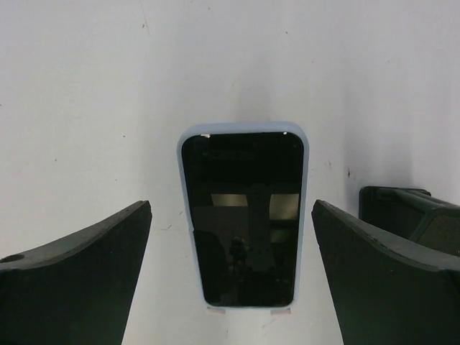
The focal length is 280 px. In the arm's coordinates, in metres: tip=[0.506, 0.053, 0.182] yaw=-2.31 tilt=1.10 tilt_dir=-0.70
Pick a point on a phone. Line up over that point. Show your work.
Phone: at (243, 170)
Going straight down, the gripper lands at: (234, 210)
Error right in the picture ≈ 0.006 m
Error up in the picture ≈ 0.020 m
Picture right, in the arm's axes = (cos(yaw), sin(yaw)) = (cos(-2.31), sin(-2.31)) = (-0.674, -0.739)
Picture up, in the arm's axes = (-sin(yaw), cos(yaw)) = (0.739, -0.674)
Move = error right * picture right + error up * picture up = 0.006 * (-0.674, -0.739) + 0.020 * (0.739, -0.674) = (0.011, -0.018) m
Target = tip + move = (0.506, 0.053) + (0.011, -0.018) = (0.517, 0.035) m
Length of the move = sqrt(0.011^2 + (-0.018)^2) = 0.021 m
Lined up before moving (within 0.02 m)? 0.021 >= 0.02, so no
